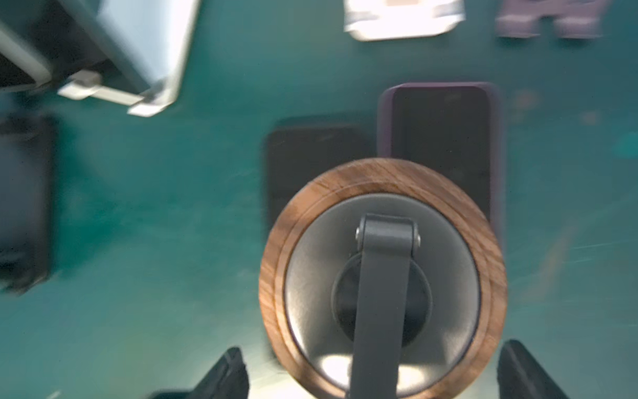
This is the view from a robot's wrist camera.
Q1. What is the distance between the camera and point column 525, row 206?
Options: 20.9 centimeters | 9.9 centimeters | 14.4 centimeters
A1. 20.9 centimeters

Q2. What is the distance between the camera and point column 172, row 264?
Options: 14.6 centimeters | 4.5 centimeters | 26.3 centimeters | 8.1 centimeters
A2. 26.3 centimeters

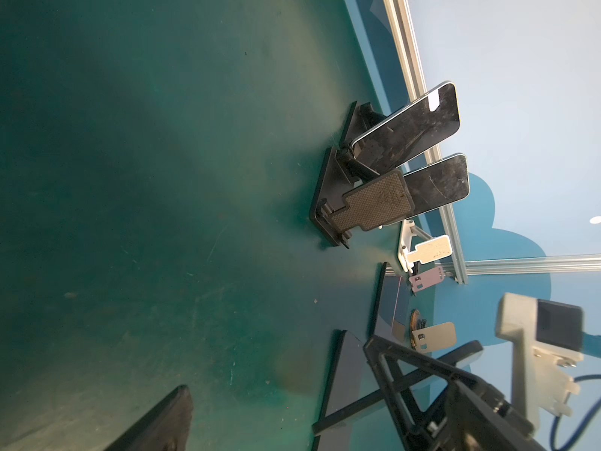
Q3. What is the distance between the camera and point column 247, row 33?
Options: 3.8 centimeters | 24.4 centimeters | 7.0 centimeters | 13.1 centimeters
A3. 24.4 centimeters

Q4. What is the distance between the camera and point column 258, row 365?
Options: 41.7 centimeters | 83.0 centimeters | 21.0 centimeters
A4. 21.0 centimeters

